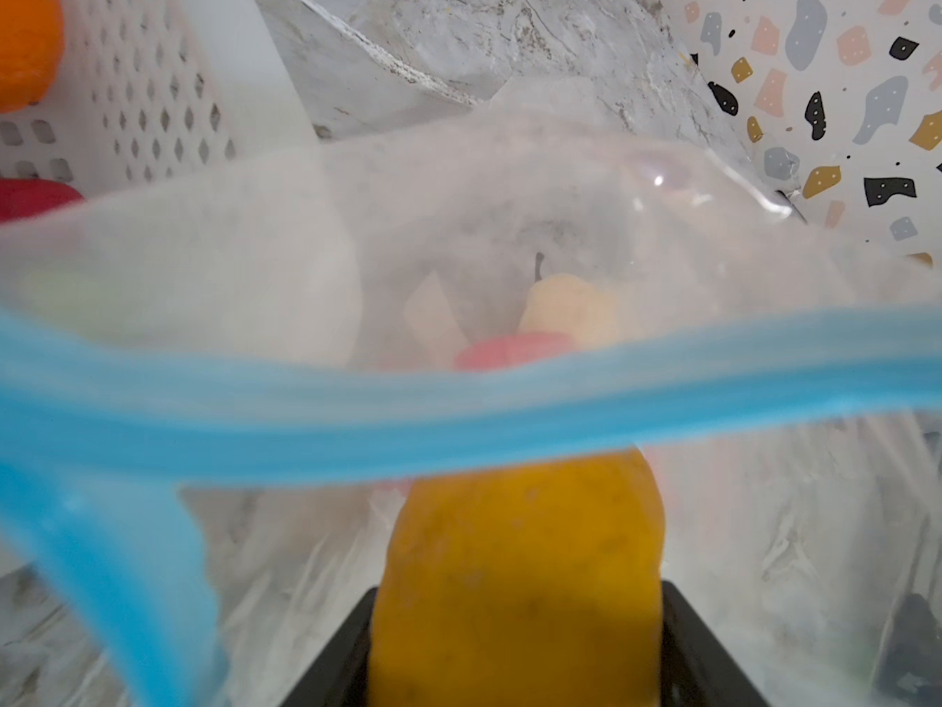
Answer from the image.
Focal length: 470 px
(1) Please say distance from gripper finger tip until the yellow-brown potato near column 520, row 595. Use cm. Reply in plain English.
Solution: Straight-line range from the fingertips to the yellow-brown potato near column 520, row 595: 2.9 cm.
